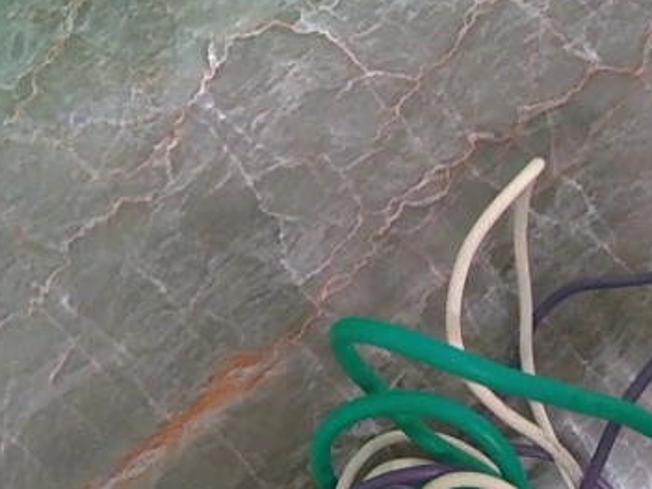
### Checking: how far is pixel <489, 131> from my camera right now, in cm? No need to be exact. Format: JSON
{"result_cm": 12}

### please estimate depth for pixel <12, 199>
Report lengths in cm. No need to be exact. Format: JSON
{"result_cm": 11}

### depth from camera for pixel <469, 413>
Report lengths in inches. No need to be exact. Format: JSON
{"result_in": 4}

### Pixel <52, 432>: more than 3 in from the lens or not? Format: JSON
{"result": true}

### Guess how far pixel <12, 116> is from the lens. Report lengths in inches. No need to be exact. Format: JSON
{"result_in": 4}

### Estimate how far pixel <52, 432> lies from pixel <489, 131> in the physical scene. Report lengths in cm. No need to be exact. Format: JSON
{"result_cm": 8}

